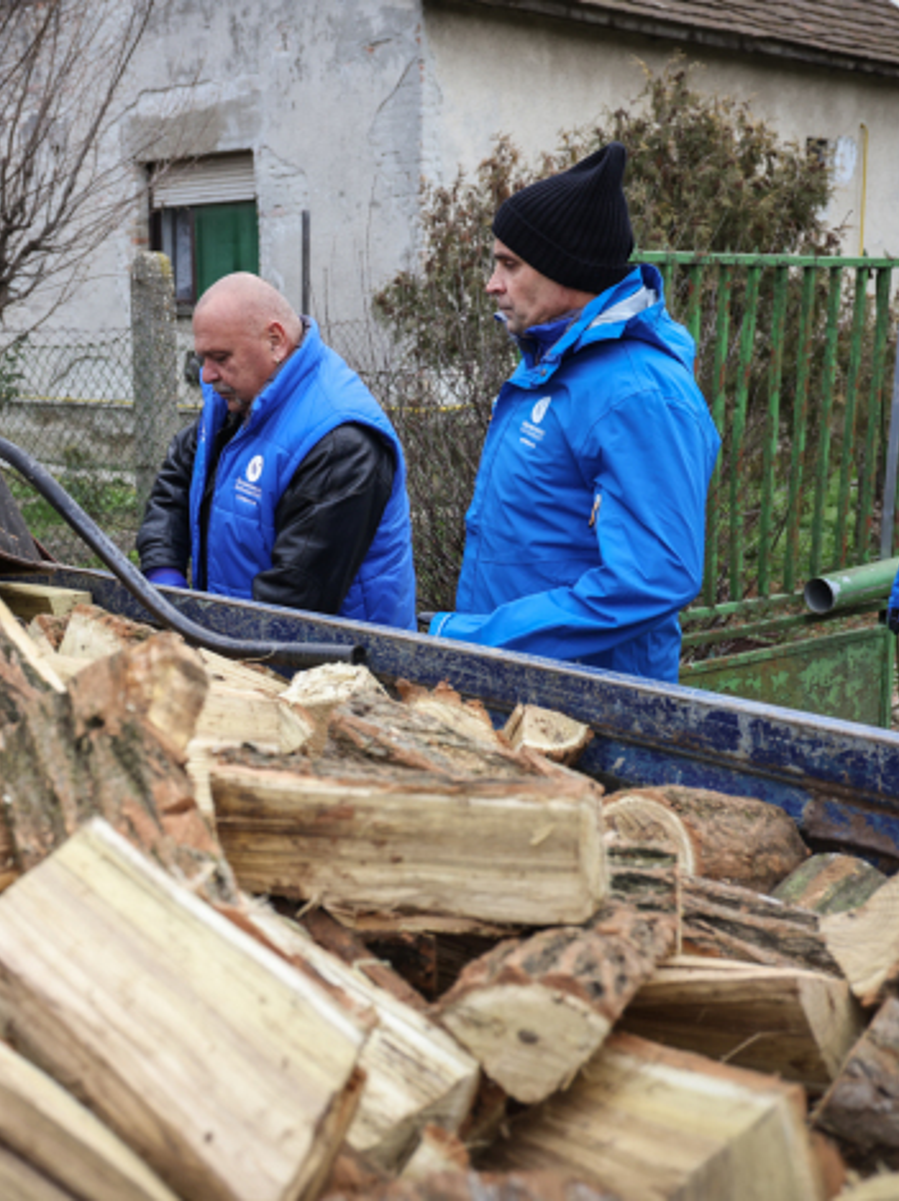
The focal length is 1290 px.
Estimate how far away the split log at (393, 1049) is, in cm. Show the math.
Edges: (238, 906), (478, 1078)
True span ≈ 29.1 cm
Span in the image = sqrt((478 - 238)^2 + (1078 - 906)^2) = 295 px
Distance = focal length * true span / span in the image = 1290 * 29.1 / 295 = 127.3 cm
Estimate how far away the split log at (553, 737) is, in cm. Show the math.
Edges: (507, 721), (586, 746)
True span ≈ 13.8 cm
Span in the image = sqrt((586 - 507)^2 + (746 - 721)^2) = 83 px
Distance = focal length * true span / span in the image = 1290 * 13.8 / 83 = 214.5 cm
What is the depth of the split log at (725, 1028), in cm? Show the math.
Edges: (650, 976), (852, 1046)
True span ≈ 23.8 cm
Span in the image = sqrt((852 - 650)^2 + (1046 - 976)^2) = 214 px
Distance = focal length * true span / span in the image = 1290 * 23.8 / 214 = 143.5 cm
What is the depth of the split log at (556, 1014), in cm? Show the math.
Edges: (671, 914), (510, 1098)
True span ≈ 24.8 cm
Span in the image = sqrt((671 - 510)^2 + (1098 - 914)^2) = 244 px
Distance = focal length * true span / span in the image = 1290 * 24.8 / 244 = 131.1 cm
